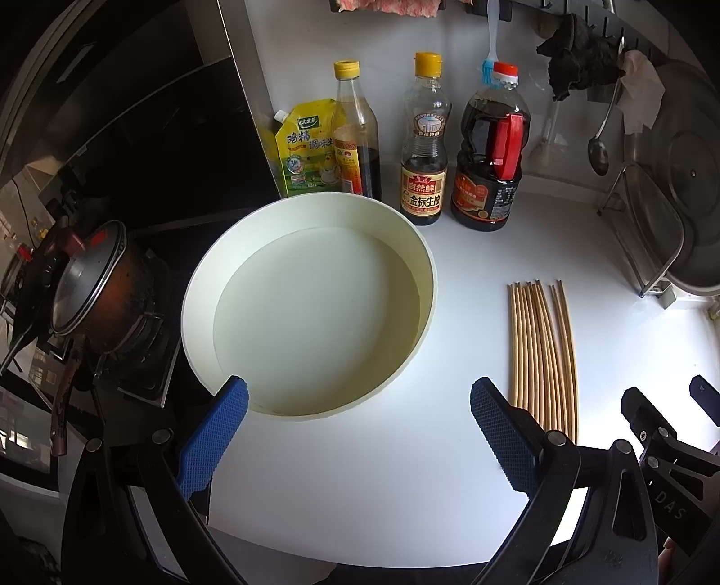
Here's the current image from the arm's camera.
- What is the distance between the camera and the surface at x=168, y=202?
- 45.4 cm
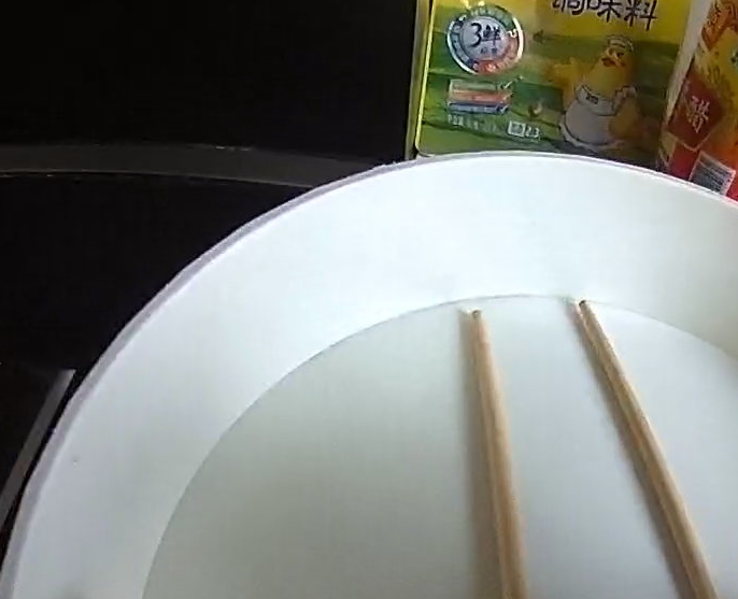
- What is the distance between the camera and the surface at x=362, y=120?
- 30.8 cm
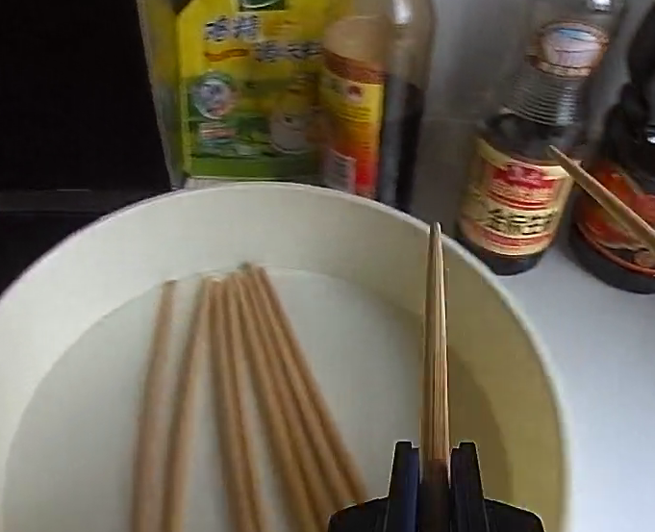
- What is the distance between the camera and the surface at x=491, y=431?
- 28.5 cm
